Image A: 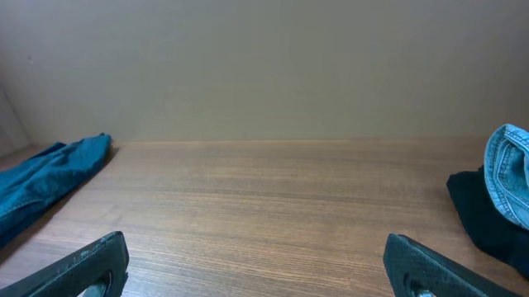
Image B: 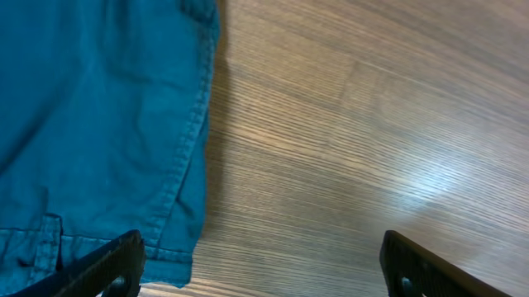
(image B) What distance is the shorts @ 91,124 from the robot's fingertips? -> Around 122 mm.
